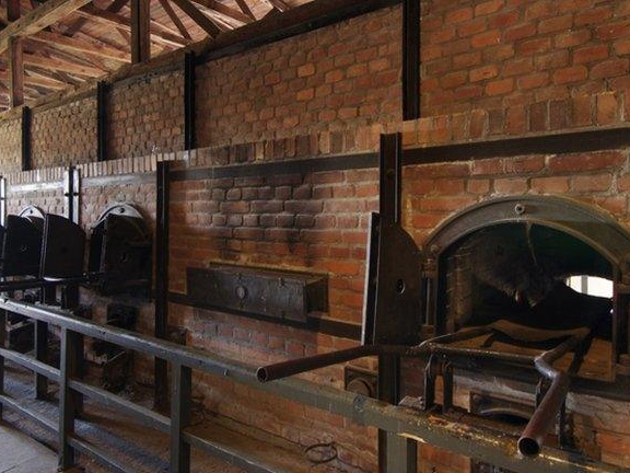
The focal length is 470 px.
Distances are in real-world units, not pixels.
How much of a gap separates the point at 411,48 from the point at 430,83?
20 cm

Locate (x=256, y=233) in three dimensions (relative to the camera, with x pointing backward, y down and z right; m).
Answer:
(-2.86, -0.02, -0.36)

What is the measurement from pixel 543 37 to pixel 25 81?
9.57 meters

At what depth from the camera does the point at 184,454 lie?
6.07ft

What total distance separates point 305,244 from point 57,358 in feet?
10.3

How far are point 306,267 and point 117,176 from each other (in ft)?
6.41

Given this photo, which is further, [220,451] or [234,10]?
[234,10]

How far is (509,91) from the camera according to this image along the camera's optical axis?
2119mm

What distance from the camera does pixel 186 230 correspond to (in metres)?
3.25

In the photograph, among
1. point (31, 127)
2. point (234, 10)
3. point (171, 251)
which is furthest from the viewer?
point (234, 10)

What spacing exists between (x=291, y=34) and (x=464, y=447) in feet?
8.01

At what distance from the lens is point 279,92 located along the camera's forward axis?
2.90m

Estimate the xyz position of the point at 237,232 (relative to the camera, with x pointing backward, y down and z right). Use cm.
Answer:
(-296, -2, -49)

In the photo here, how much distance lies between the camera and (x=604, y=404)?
1873mm

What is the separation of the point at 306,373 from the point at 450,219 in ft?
4.05

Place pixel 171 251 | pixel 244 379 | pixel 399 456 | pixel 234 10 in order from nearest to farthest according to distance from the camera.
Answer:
1. pixel 399 456
2. pixel 244 379
3. pixel 171 251
4. pixel 234 10

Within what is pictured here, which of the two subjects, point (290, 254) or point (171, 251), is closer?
point (290, 254)

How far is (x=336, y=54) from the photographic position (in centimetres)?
265

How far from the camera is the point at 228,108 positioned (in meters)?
3.17

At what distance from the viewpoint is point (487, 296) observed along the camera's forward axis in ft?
8.36

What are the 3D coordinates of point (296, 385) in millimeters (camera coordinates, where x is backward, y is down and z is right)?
(-1491, 471, -59)

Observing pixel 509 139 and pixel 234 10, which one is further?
pixel 234 10

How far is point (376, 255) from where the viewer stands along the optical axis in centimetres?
172
